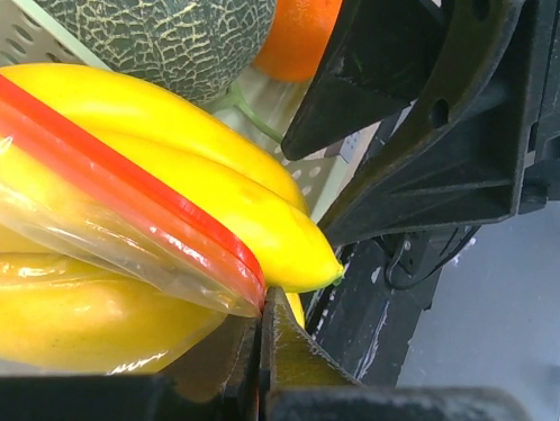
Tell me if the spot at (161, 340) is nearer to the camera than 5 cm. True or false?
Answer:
False
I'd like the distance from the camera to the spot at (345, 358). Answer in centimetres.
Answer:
35.9 cm
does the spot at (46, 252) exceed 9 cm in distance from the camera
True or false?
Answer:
True
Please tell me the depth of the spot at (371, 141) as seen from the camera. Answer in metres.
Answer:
0.421 m
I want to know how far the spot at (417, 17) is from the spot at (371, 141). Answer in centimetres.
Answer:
24.1 cm
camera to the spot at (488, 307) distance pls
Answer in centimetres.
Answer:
52.6 cm
